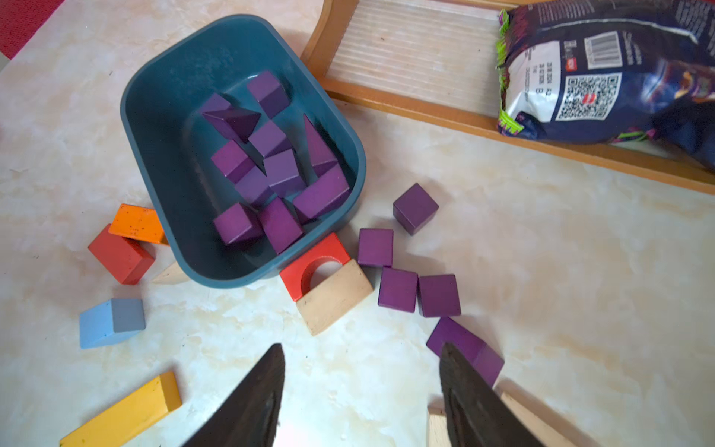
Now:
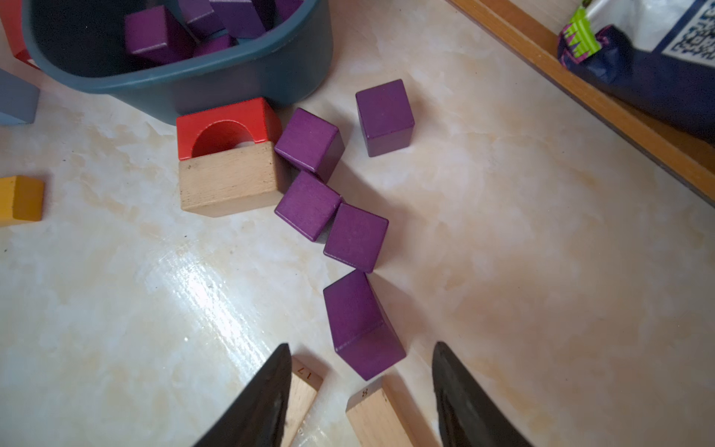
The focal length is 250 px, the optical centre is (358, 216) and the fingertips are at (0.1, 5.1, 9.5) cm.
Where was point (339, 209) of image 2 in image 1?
[420, 282]
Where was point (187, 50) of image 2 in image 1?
[257, 222]
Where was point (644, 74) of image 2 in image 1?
[551, 131]
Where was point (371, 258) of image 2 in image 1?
[455, 304]
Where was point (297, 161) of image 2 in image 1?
[377, 263]
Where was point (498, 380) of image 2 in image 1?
[569, 346]
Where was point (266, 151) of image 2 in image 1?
[354, 267]
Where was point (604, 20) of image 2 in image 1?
[517, 110]
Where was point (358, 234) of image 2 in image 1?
[440, 293]
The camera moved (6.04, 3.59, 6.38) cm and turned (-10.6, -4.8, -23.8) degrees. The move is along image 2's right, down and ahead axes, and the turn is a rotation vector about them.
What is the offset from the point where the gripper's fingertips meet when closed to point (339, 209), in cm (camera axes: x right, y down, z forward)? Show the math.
Same point in image 1: (420, 282)
Lens distortion: small
Corrected for the turn = (420, 282) rotated by (10.6, 4.8, 23.8) degrees = (417, 259)
Parallax in x = 417 - 339 = 78 px
Pixels from centre = 417 - 358 = 59 px
Depth = (focal length · move right - pixels from centre · move ahead) / parallax = (250 · 6.04 - 59 · 6.38) / 78 = (1510 - 376.42) / 78 = 1133.58 / 78 = 14.5 cm
Right of the camera = (x - centre x) · depth / focal length = (339 - 358) · 14.5 / 250 = -1.1 cm
Down from the camera = (y - centre y) · depth / focal length = (209 - 216) · 14.5 / 250 = -0.4 cm
From the fingertips = (right, down, depth) - fingertips = (-1.1, -0.4, 14.5) - (0.1, 5.1, 9.5) = (-1.2, -5.5, 5.0) cm
Would the fingertips close on that exact spot? no
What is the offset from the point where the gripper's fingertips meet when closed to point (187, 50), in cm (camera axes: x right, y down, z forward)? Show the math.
Same point in image 1: (257, 222)
Lens distortion: small
Corrected for the turn = (257, 222) rotated by (10.6, 4.8, 23.8) degrees = (293, 140)
Parallax in x = 293 - 187 = 106 px
Pixels from centre = 293 - 358 = -65 px
Depth = (focal length · move right - pixels from centre · move ahead) / parallax = (250 · 6.04 - (-65) · 6.38) / 106 = (1510 - (-414.7)) / 106 = 1924.7 / 106 = 18.2 cm
Right of the camera ≈ -12.6 cm
Down from the camera ≈ -11.3 cm
From the fingertips = (right, down, depth) - fingertips = (-12.6, -11.3, 18.2) - (0.1, 5.1, 9.5) = (-12.7, -16.4, 8.7) cm
Would the fingertips close on that exact spot? no
